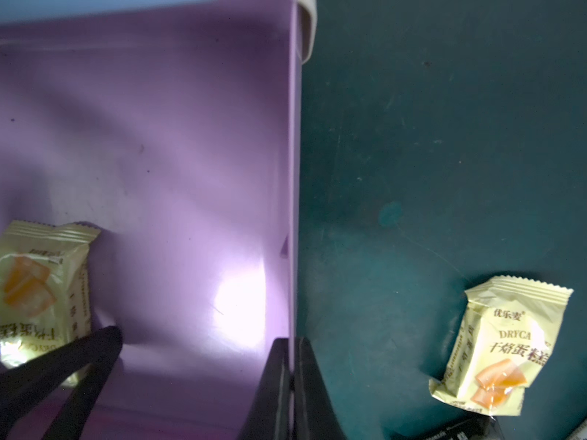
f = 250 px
(1) Distance from camera: which is greater, the purple drawer at (174,133) or the spot at (391,266)?
Solution: spot at (391,266)
(2) Under 8 cm from the camera, the spot at (436,260)?
Solution: No
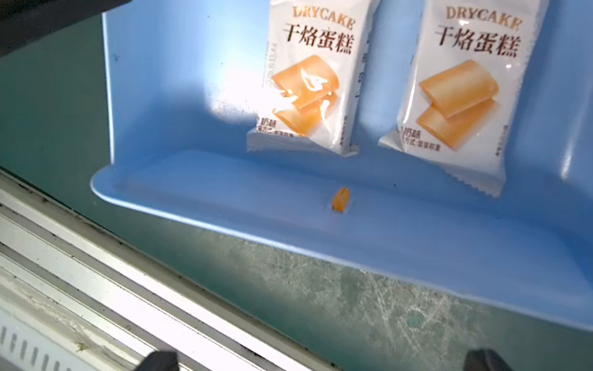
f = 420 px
(3) Distance from camera: which is greater, the spot at (189,324) or the spot at (558,348)?
Solution: spot at (189,324)
(4) Under 10 cm from the camera, the spot at (585,212)?
Solution: No
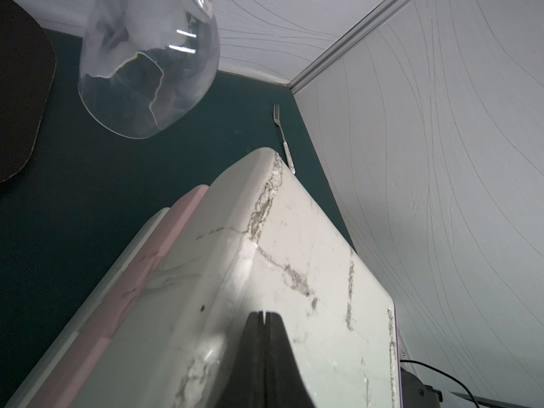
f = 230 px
(5) Distance from camera: which is greater, the spot at (14,78) or the fork at (284,142)?
Solution: fork at (284,142)
(6) Under 40 cm from the camera, the spot at (23,36)?
Solution: Yes
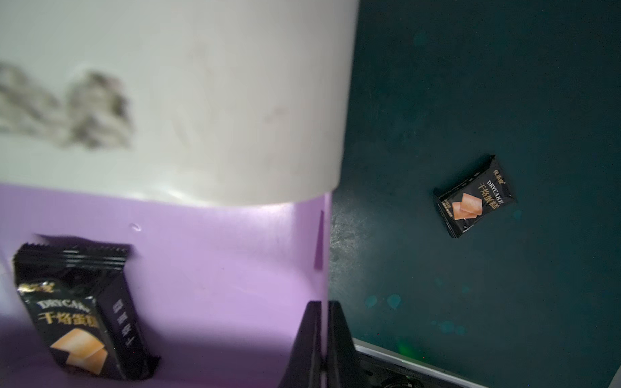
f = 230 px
(7) Distance from camera: which is greater, the table at (512,79) or the purple drawer at (216,257)?
Solution: table
(8) Under 10 cm from the camera, the spot at (362,124)?
Solution: No
